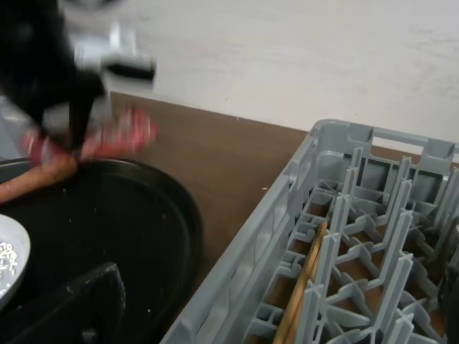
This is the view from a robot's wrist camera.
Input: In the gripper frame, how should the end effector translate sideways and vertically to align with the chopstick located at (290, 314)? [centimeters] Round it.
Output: right: 1 and down: 15
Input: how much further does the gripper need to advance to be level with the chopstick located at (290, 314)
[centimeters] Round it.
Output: 11
